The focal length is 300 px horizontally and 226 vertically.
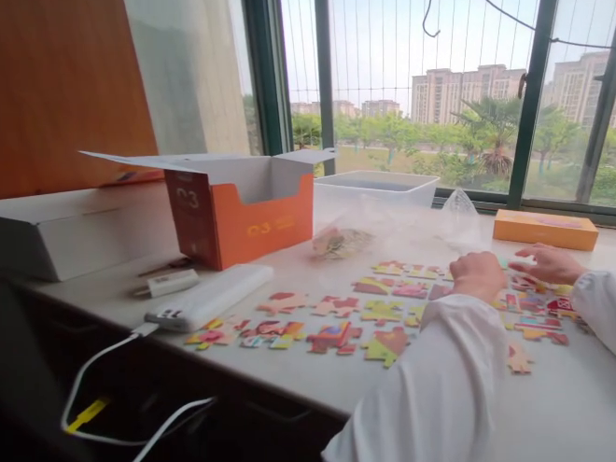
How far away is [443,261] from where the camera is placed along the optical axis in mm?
547

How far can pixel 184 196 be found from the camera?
59.9 cm

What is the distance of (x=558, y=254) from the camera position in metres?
0.389

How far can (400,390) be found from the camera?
246 millimetres

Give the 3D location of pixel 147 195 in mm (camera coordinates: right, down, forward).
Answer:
(-320, -112, 815)

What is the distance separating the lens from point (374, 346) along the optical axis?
37.2 centimetres

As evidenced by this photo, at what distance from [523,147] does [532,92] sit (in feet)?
0.613

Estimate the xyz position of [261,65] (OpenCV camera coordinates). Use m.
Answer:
(-0.170, -0.756, 1.069)

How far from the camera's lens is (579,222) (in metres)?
0.536

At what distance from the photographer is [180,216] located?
0.643m

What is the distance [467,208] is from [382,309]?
0.423 metres

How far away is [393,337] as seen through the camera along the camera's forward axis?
38.1 centimetres

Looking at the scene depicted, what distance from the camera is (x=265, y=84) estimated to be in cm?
111.0

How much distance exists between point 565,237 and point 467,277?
1.202ft

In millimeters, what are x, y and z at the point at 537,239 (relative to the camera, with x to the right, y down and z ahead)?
(488, 41, 544)
